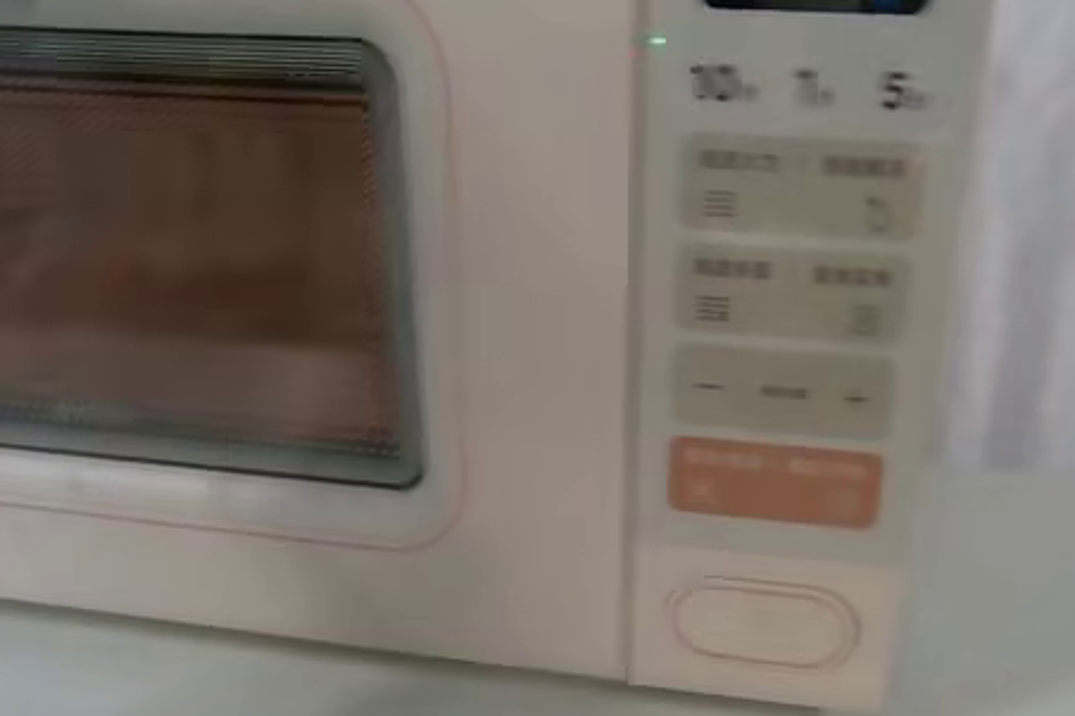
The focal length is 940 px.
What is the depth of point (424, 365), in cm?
26.5
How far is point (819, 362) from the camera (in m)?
0.24
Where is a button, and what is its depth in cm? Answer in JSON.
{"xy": [731, 619], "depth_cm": 28.0}
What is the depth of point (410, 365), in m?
0.27
